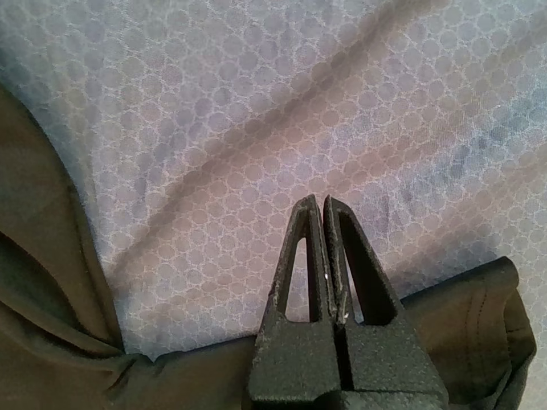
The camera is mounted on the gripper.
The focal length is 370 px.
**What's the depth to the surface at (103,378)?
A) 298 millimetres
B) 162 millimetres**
B)

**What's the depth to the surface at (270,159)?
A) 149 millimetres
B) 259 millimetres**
A)

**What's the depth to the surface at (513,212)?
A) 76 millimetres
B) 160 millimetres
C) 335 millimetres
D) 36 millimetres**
B)

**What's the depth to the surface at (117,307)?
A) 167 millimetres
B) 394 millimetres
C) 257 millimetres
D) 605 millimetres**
A)

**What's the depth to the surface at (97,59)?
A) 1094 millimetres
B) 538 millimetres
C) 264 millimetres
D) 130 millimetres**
D)

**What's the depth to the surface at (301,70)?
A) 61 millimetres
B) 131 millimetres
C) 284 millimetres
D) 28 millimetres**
B)

